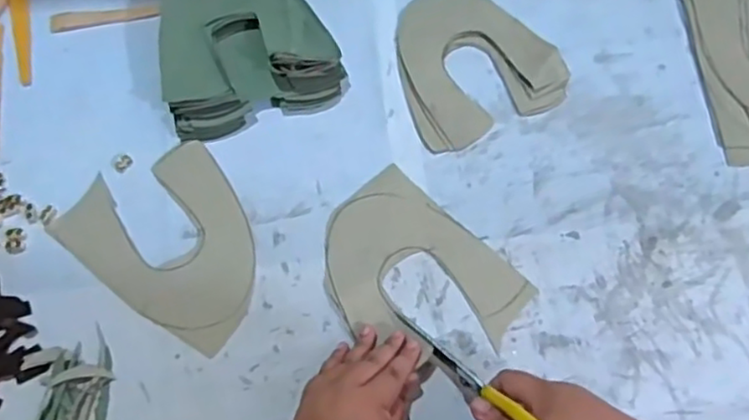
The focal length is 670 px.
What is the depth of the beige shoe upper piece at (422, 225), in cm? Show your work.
Edge pixels: (335, 210), (499, 350)
Real size: about 19.9 cm
Apparent size = sqrt((499 - 335)^2 + (350 - 210)^2) = 216 px
Depth = focal length * real size / apparent size = 670 * 19.9 / 216 = 61.7 cm
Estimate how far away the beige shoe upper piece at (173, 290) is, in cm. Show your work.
Edge pixels: (96, 176), (246, 313)
Real size: about 18.8 cm
Apparent size = sqrt((246 - 96)^2 + (313 - 176)^2) = 203 px
Depth = focal length * real size / apparent size = 670 * 18.8 / 203 = 62.0 cm
